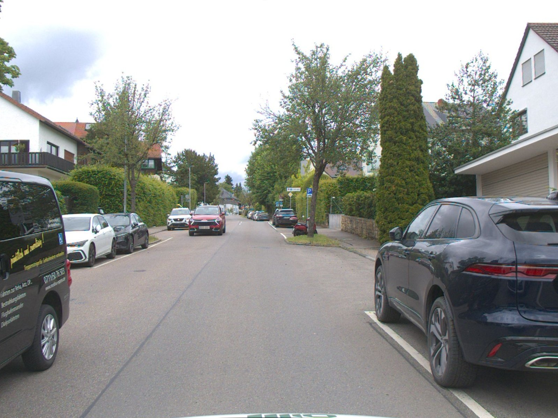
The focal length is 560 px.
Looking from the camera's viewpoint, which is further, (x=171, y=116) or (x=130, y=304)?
(x=171, y=116)

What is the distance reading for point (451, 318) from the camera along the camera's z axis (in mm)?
5035

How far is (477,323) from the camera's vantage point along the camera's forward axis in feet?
14.8

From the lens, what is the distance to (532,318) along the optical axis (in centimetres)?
424

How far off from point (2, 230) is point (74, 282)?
1323mm

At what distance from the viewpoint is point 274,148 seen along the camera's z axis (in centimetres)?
2713

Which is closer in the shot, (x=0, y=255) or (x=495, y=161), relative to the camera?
(x=0, y=255)

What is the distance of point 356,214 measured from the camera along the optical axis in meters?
32.5

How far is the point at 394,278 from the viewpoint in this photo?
284 inches

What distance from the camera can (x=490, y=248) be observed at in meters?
4.53

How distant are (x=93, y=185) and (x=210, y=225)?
6.68 m

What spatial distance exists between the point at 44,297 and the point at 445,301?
367cm

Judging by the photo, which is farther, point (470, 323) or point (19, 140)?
point (19, 140)

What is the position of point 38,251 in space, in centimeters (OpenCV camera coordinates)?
(-220, 37, 510)

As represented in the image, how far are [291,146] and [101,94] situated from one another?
29.9ft

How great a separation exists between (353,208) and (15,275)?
97.7ft

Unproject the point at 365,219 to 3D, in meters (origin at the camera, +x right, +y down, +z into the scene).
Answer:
(4.41, 0.52, 28.97)

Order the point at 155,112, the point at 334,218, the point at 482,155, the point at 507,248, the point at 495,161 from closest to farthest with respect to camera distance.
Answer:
the point at 507,248 < the point at 495,161 < the point at 482,155 < the point at 155,112 < the point at 334,218

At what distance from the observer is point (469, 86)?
76.2 ft

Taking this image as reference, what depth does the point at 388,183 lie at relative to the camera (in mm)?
22891

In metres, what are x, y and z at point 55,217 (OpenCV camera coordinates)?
(-2.28, 0.08, 5.69)

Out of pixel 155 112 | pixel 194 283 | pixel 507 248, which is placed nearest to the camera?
pixel 507 248

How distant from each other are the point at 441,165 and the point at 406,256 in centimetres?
1824
